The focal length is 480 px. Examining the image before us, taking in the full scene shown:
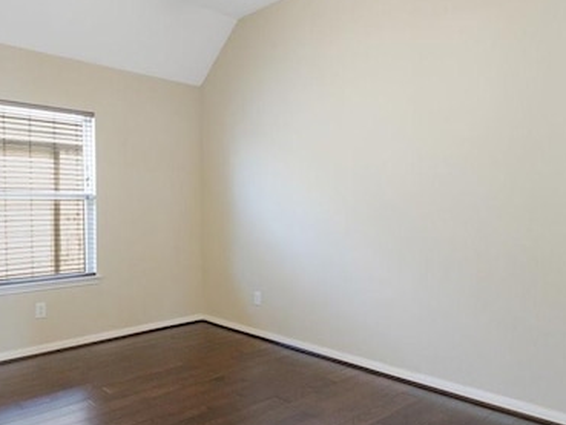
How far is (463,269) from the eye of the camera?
3132 mm

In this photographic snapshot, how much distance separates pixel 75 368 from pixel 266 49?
3075 millimetres

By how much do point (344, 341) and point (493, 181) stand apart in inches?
62.4

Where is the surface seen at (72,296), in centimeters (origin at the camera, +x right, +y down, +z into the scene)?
(-179, 72, 390)

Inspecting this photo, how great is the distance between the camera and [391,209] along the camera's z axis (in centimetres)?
345

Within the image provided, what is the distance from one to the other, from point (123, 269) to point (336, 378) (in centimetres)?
212

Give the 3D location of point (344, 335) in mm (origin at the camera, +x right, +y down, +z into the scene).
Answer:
(452, 936, 3731)

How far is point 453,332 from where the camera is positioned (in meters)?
3.19

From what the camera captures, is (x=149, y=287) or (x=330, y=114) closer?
(x=330, y=114)

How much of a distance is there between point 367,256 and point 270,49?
79.4 inches

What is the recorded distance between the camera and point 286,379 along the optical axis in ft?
10.9

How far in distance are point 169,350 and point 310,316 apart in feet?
3.93

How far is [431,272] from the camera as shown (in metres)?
3.27

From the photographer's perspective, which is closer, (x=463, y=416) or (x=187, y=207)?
(x=463, y=416)

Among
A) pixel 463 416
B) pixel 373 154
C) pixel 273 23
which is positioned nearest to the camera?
pixel 463 416

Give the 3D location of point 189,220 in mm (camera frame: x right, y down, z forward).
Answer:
(-973, 78, 4829)

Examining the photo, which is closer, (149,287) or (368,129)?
(368,129)

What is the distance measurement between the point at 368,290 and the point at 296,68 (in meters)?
1.90

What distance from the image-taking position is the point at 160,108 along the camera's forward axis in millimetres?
4554

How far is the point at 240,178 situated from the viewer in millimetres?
4541

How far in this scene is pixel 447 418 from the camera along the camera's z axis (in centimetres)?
284

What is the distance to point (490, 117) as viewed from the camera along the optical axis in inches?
118

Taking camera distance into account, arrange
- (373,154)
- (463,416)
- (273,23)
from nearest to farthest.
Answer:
1. (463,416)
2. (373,154)
3. (273,23)
